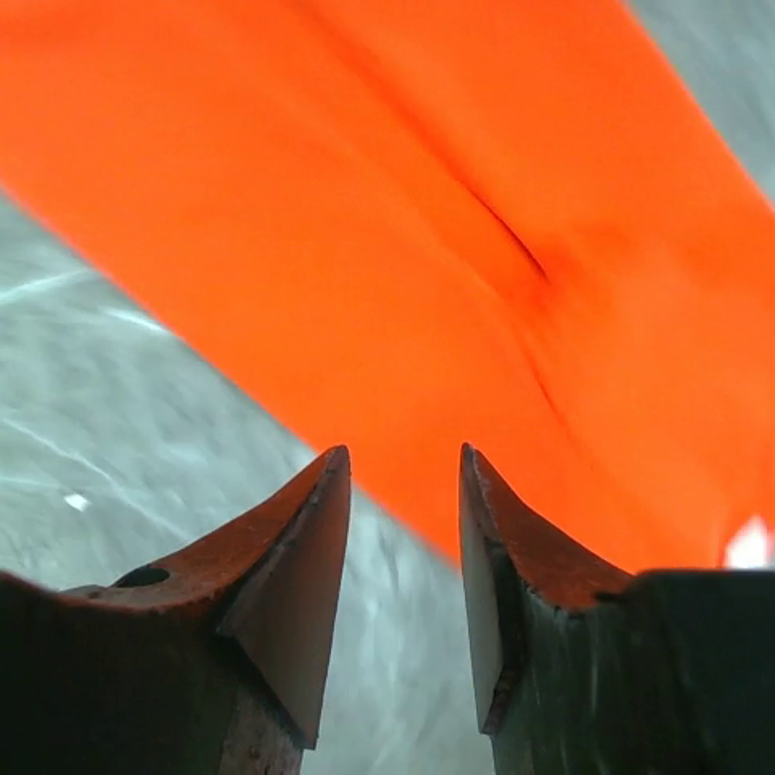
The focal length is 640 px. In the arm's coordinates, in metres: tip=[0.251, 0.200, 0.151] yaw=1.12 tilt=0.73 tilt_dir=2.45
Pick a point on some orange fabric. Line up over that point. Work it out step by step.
Orange fabric: at (441, 225)
Spot straight below the gripper: (351, 376)
Error right in the image ~ 0.039 m
Error up in the image ~ 0.066 m
Image right, in the arm's axes = (cos(yaw), sin(yaw)) = (cos(1.12), sin(1.12)) = (0.436, 0.900)
Image up, in the arm's axes = (-sin(yaw), cos(yaw)) = (-0.900, 0.436)
Move = error right * image right + error up * image up = 0.039 * (0.436, 0.900) + 0.066 * (-0.900, 0.436) = (-0.042, 0.064) m
Target = tip + move = (0.251, 0.200) + (-0.042, 0.064) = (0.209, 0.264) m
Distance to move = sqrt((-0.042)**2 + 0.064**2) = 0.077 m
Lined up already (within 0.02 m)? 0.077 >= 0.02, so no
